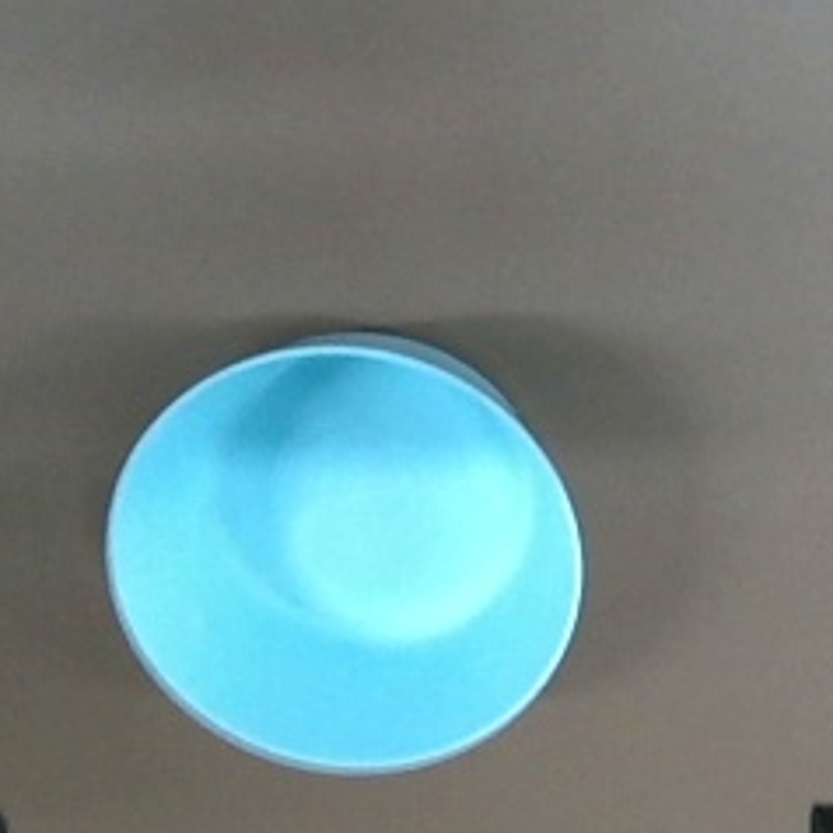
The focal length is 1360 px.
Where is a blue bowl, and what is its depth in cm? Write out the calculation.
Location: (341, 537)
Endpoints: (144, 660), (544, 459)
Size in pixels = √((544 − 144)² + (660 − 459)²) = 448 px
Real size ≈ 11.7 cm
Depth = focal length × real size ÷ size in pixels = 1360 × 11.7 ÷ 448 = 35.5 cm
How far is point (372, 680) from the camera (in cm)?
38.0
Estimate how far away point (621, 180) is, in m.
0.354
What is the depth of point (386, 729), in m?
0.367
